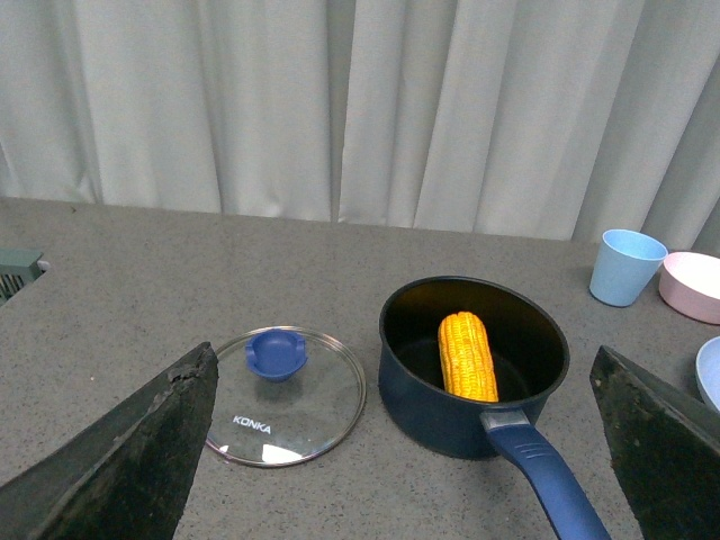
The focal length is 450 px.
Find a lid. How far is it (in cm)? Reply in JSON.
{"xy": [296, 398], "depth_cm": 43.1}
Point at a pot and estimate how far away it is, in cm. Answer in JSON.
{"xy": [456, 426], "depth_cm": 35.8}
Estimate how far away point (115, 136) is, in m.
0.685
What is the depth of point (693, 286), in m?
0.633
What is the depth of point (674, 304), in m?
0.594
